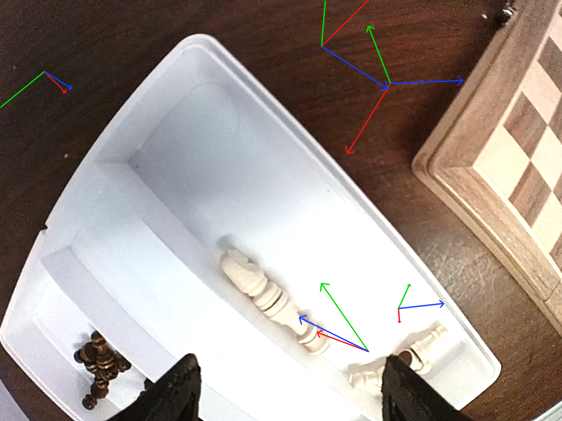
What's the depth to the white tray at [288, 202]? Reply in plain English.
Roughly 16.4cm from the viewpoint.

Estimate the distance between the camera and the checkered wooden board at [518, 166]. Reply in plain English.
Close to 13.7cm.

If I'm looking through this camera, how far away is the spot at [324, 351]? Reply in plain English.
It's 17.1cm away.

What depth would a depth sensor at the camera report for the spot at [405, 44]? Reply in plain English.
15.0cm or so.

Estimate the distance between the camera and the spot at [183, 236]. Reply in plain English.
About 15.6cm from the camera.

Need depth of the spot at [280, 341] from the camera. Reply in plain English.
The spot at [280, 341] sits about 15.4cm away.

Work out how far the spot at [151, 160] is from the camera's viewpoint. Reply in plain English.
I'd estimate 15.9cm.

